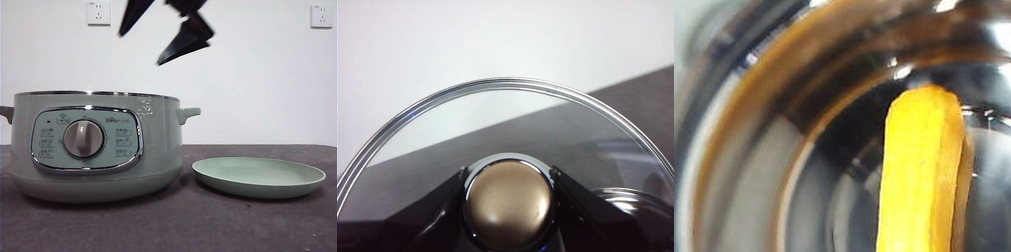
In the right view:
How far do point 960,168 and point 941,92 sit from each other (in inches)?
1.59

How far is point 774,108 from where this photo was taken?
31.3 cm

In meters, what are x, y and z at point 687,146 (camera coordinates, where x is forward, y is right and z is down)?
(0.270, -0.071, 0.010)

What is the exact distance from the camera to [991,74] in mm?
316

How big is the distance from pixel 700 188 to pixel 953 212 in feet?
0.41

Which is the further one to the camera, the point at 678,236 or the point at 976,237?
the point at 976,237

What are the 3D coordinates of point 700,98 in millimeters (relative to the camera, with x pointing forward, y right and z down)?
(274, -66, -12)

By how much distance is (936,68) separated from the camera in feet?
1.07

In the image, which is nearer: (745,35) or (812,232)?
(745,35)

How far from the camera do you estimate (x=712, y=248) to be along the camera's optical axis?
27.8 centimetres

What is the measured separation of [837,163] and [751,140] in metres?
0.06

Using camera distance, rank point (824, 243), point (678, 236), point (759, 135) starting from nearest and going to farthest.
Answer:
1. point (678, 236)
2. point (759, 135)
3. point (824, 243)

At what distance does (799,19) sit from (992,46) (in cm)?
10.3

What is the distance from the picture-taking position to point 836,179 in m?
0.34

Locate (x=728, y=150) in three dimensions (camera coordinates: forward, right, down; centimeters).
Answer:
(29.1, -5.7, 1.3)

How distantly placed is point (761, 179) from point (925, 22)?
0.407 ft

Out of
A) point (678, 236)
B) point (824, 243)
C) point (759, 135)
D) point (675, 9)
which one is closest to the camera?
point (678, 236)

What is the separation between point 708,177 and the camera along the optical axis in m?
0.28

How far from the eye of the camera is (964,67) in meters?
0.32

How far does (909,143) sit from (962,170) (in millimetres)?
41

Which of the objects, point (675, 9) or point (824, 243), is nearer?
point (824, 243)

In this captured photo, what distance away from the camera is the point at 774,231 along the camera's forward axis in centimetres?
32.5

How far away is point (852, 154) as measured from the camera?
340 mm
